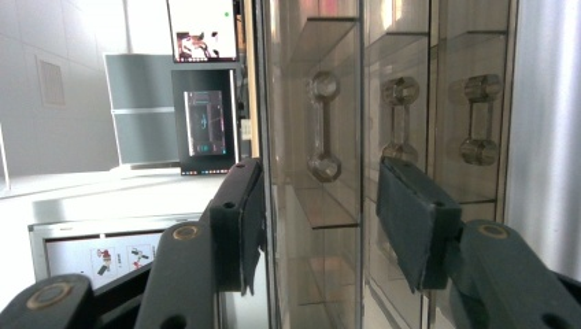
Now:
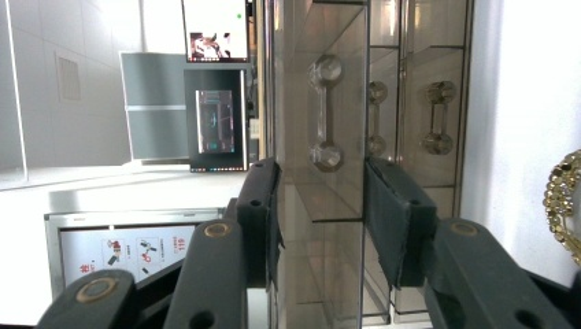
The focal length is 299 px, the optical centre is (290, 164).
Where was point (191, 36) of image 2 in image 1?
[177, 36]
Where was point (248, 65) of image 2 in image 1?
[237, 64]
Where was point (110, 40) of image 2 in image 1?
[94, 42]
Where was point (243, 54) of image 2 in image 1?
[232, 53]
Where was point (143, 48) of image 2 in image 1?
[128, 49]
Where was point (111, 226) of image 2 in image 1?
[102, 235]
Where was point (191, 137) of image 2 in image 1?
[180, 140]
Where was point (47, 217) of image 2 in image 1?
[31, 228]
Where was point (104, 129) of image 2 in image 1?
[91, 134]
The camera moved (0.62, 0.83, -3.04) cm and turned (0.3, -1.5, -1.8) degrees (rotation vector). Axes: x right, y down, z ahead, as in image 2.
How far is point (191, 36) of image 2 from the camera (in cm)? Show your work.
Same point in image 1: (177, 36)
Lens distortion: small
Corrected for the turn = (177, 36) rotated by (-0.3, 1.5, 1.8) degrees = (190, 36)
Parallax in x = 190 − 191 = -1 px, too small to triangulate
Depth ≈ 153.5 cm
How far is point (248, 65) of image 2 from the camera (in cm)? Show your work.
Same point in image 1: (237, 64)
Lens distortion: small
Corrected for the turn = (237, 64) rotated by (-0.3, 1.5, 1.8) degrees = (248, 65)
Parallax in x = 248 − 248 = 0 px, too small to triangulate
Depth ≈ 158.5 cm
